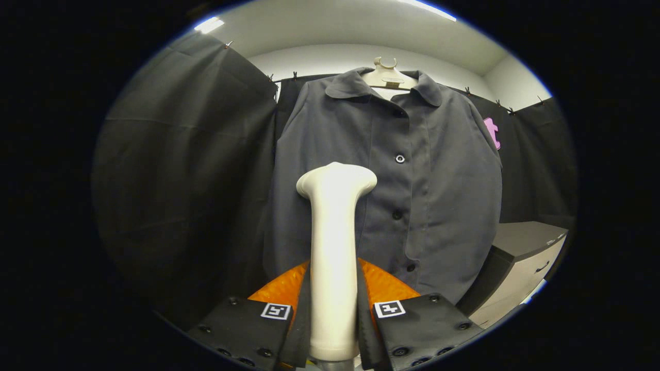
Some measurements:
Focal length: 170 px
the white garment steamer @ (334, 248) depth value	4.7 inches.
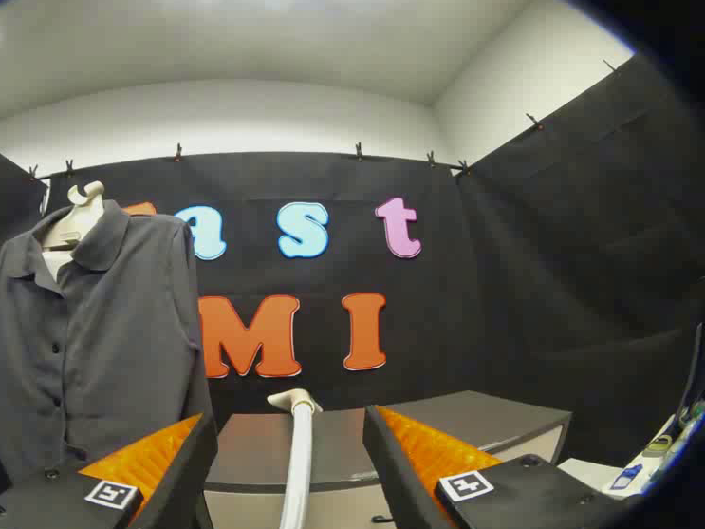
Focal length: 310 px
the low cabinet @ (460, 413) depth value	19.3 inches.
